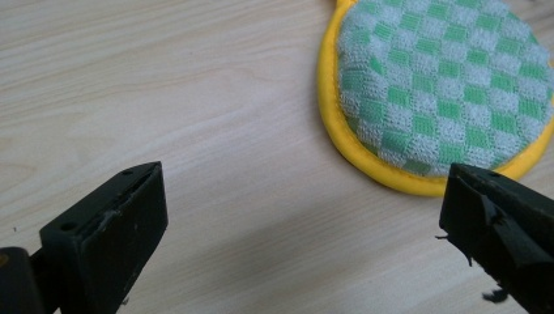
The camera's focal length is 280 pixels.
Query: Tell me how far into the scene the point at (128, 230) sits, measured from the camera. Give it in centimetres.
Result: 7.0
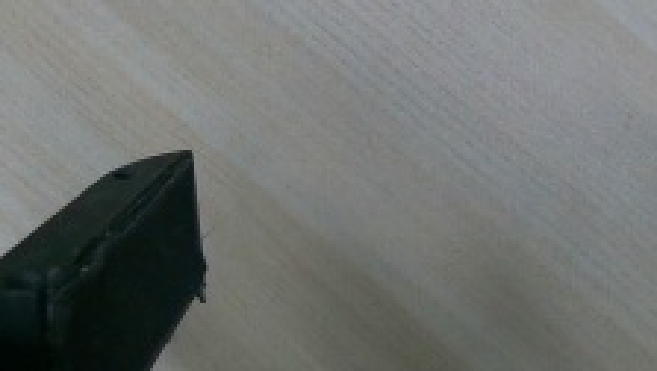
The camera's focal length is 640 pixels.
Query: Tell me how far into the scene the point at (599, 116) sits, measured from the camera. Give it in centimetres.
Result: 13.6
